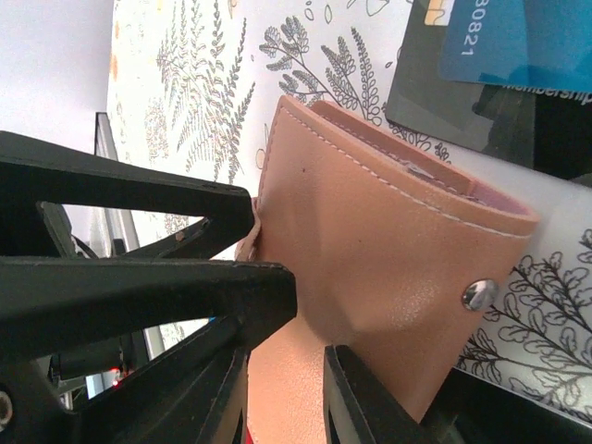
Could you work out the full three-part move from my fingertips to the blue VIP card at (571,45), in cm? Use a full sentence.
Answer:
The gripper-frame move from the fingertips to the blue VIP card at (571,45) is 4.4 centimeters right, 7.1 centimeters up and 0.2 centimeters back.
